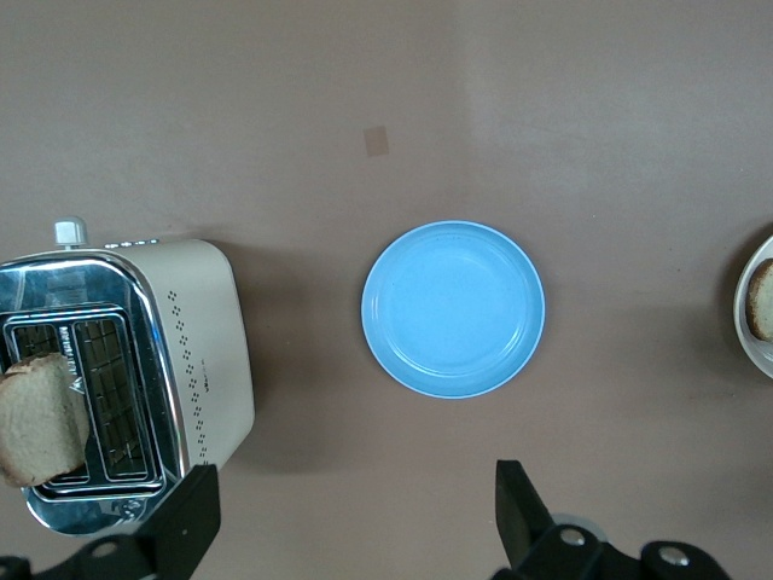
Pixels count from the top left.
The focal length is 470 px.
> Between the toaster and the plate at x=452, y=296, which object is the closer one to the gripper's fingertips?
the toaster
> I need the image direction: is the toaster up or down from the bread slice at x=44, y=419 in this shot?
up
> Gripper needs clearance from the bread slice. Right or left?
right
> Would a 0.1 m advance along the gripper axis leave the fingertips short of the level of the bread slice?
yes
